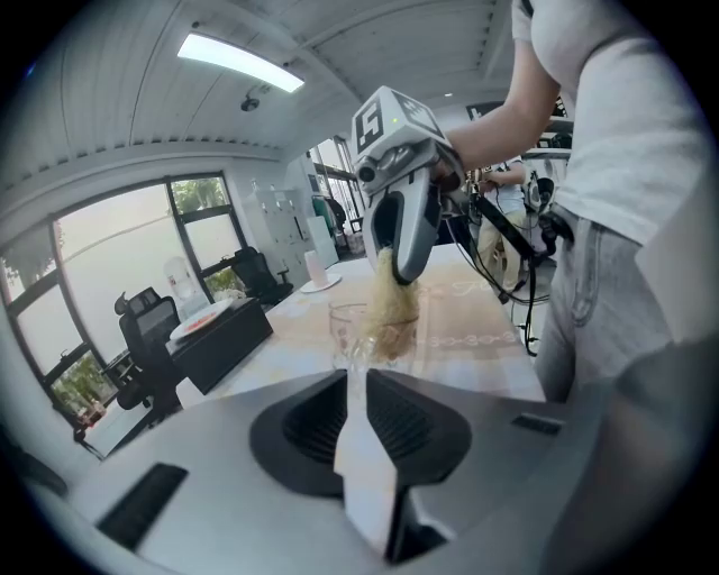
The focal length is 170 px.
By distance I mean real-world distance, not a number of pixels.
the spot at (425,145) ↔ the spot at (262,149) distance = 3.67 m
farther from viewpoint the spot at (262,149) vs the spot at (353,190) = the spot at (353,190)
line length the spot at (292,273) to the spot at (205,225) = 1.55 m
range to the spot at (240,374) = 0.25 m
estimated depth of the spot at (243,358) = 0.30 m
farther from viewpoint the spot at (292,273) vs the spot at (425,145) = the spot at (292,273)
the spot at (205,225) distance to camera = 1.91 m
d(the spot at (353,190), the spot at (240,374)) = 5.35 m
